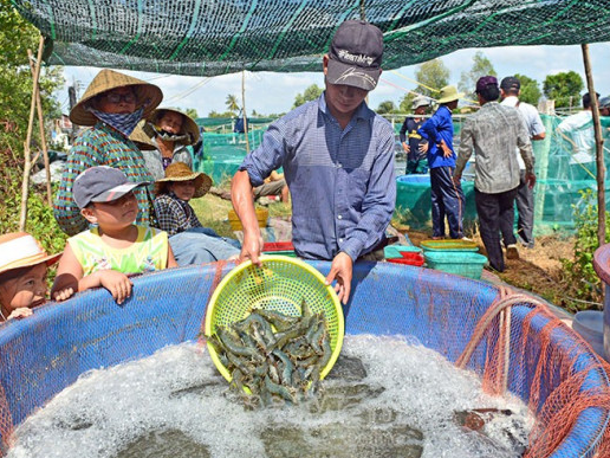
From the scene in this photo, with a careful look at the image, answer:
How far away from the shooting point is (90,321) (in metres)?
2.86

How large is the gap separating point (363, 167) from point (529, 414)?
153 cm

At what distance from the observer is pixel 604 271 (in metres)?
2.55

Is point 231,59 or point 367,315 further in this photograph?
point 231,59

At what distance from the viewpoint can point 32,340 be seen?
252cm

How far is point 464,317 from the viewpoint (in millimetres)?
2867

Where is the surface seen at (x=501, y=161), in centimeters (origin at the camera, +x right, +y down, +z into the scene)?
(244, -83, 624)

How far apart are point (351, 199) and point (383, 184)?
209 mm

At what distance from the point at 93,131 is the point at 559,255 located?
6324mm

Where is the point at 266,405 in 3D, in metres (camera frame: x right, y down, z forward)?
(-0.19, 0.89, 2.59)

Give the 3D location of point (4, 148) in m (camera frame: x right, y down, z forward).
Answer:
(-4.49, -1.20, 7.66)

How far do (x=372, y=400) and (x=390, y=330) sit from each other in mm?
644

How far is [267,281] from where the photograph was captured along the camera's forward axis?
2.94 meters

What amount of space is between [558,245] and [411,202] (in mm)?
2665

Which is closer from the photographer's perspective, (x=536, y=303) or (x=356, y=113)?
(x=536, y=303)

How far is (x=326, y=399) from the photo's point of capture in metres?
2.68

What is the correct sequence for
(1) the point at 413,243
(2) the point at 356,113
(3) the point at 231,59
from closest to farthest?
(2) the point at 356,113
(3) the point at 231,59
(1) the point at 413,243

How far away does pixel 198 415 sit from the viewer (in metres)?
2.60

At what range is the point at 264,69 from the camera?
677 centimetres

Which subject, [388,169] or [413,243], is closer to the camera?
[388,169]

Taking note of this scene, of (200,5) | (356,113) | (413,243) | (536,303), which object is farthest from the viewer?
(413,243)

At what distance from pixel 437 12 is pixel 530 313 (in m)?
2.53

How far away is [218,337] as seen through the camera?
273 cm
